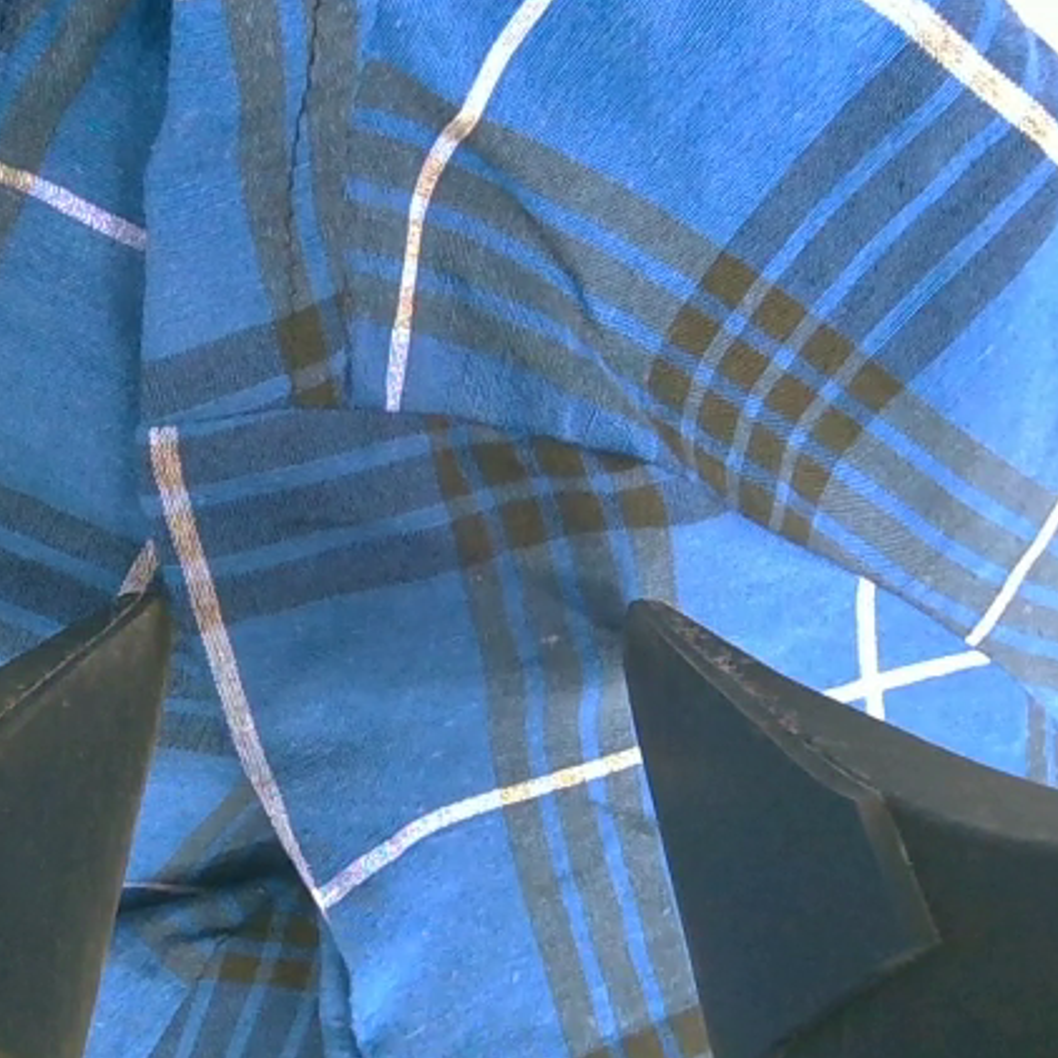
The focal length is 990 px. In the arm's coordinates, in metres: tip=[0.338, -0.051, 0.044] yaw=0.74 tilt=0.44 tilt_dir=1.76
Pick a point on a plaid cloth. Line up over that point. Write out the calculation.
Plaid cloth: at (430, 280)
Where the gripper would land: (393, 623)
Error right in the image ≈ 0.008 m
Error up in the image ≈ 0.048 m
Image right, in the arm's axes = (cos(yaw), sin(yaw)) = (cos(0.74), sin(0.74)) = (0.738, 0.674)
Image up, in the arm's axes = (-sin(yaw), cos(yaw)) = (-0.674, 0.738)
Move = error right · image right + error up · image up = 0.008 · (0.738, 0.674) + 0.048 · (-0.674, 0.738) = (-0.026, 0.041) m
New position = tip + move = (0.338, -0.051) + (-0.026, 0.041) = (0.312, -0.010) m
Length of the move = √((-0.026)² + 0.041²) = 0.049 m
Lined up to begin with (within 0.02 m)? 0.049 ≥ 0.02, so no
